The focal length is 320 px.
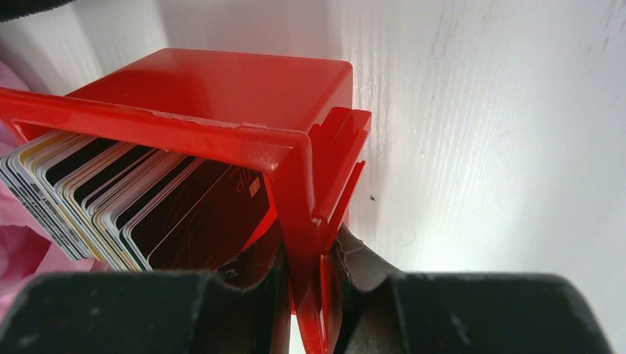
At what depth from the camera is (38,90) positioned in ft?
0.65

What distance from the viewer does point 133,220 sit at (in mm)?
112

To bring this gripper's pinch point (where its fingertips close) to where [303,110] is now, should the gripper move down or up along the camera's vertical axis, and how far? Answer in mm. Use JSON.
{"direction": "up", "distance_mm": 42}

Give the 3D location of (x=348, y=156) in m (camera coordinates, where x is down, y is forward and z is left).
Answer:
(-0.009, 0.128, -0.015)

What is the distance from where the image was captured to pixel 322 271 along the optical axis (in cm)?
10.8

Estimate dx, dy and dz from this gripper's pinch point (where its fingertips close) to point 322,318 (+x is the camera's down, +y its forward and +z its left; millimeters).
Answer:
(37, -27, -6)

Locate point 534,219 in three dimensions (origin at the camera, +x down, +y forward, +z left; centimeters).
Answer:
(3.3, 25.3, -17.8)

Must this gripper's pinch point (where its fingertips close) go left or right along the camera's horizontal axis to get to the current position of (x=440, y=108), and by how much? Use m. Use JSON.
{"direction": "right", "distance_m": 0.085}

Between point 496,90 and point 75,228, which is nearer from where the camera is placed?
point 75,228

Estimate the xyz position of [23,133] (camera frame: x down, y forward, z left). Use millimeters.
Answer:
(-17, 116, 106)

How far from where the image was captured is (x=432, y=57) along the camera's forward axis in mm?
188

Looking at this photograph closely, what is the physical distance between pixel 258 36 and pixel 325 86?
0.07 meters

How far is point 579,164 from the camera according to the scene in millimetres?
226

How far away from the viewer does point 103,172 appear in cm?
11.8

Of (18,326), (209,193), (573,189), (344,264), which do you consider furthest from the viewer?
(573,189)

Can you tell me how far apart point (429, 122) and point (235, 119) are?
0.15 metres

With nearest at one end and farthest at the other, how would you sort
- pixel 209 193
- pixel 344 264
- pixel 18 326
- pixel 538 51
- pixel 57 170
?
1. pixel 18 326
2. pixel 344 264
3. pixel 57 170
4. pixel 209 193
5. pixel 538 51

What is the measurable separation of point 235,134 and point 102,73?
6.45 inches

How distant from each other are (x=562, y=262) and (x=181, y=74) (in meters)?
0.34

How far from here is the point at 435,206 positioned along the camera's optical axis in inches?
9.72

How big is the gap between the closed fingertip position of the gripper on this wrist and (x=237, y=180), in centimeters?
3.7

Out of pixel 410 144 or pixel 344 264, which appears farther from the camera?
pixel 410 144

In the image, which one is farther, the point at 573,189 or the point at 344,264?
the point at 573,189

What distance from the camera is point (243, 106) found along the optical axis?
0.12m

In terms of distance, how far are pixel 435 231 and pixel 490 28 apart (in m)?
0.15

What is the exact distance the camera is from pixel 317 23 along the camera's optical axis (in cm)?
17.8

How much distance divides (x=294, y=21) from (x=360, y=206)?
13.8 centimetres
